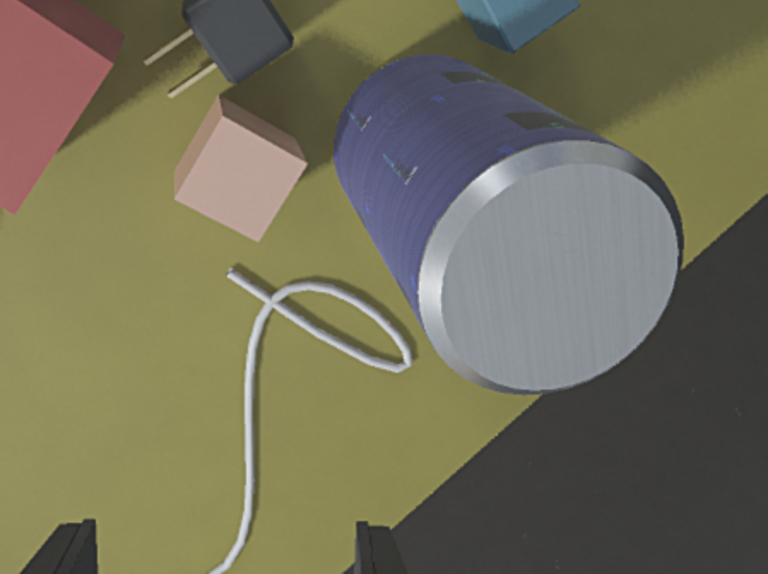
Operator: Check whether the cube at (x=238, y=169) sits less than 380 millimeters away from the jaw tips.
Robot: Yes.
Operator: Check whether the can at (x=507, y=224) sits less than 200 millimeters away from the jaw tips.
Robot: Yes.
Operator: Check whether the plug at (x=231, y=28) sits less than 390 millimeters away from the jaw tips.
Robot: Yes.
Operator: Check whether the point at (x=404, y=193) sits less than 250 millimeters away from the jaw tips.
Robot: Yes.
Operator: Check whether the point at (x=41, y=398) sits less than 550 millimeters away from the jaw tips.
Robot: Yes.
